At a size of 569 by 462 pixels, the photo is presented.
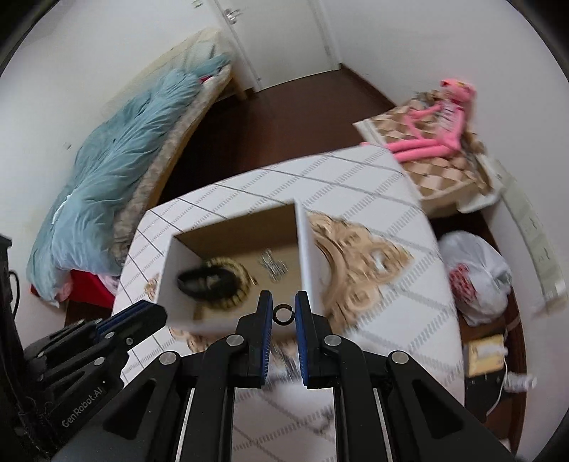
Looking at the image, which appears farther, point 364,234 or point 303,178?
point 303,178

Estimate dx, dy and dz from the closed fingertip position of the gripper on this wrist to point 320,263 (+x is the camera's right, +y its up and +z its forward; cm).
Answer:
(4.2, 1.1, 12.4)

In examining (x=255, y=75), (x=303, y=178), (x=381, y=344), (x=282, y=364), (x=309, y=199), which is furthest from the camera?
(x=255, y=75)

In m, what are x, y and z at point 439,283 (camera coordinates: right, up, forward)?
(0.169, -0.045, 0.190)

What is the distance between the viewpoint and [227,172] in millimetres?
1227

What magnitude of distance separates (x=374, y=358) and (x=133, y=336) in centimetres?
13.7

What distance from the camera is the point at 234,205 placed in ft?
1.178

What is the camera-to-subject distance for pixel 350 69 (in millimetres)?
1499

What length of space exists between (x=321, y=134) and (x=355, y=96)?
0.571 meters

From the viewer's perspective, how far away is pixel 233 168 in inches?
48.24

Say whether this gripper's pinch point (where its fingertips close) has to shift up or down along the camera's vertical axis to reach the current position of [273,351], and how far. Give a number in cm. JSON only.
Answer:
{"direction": "down", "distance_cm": 8.3}

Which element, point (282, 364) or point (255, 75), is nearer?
point (282, 364)

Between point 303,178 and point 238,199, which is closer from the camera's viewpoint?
point 303,178

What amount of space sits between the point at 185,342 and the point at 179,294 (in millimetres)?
70

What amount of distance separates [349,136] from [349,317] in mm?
1104

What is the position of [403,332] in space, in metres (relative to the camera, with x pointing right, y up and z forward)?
(0.120, -0.090, 0.182)

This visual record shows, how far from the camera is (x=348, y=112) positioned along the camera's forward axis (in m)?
1.189

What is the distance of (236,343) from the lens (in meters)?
0.077

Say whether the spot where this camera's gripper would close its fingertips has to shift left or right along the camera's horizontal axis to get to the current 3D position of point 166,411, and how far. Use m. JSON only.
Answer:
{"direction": "left", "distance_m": 0.036}

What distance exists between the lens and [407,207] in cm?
24.8

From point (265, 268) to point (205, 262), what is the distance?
100 mm

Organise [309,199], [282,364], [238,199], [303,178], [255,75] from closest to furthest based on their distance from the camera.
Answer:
[282,364], [309,199], [303,178], [238,199], [255,75]

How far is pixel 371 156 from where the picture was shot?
314 mm

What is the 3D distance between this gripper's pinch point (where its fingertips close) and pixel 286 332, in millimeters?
108

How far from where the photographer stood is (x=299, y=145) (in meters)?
1.145

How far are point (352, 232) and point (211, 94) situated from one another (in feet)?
4.537

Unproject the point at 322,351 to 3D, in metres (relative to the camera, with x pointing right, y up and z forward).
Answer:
(0.015, -0.043, 0.077)
